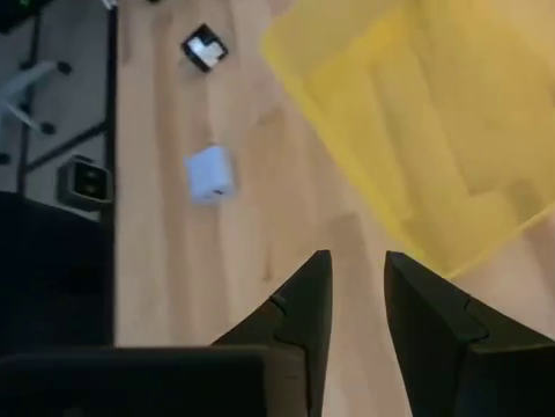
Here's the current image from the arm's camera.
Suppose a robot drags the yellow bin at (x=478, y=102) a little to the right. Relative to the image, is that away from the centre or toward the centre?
away from the centre
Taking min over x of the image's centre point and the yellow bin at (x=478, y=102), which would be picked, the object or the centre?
the centre
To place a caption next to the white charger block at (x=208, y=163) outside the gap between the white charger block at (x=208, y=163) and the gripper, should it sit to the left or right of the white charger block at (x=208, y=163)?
left
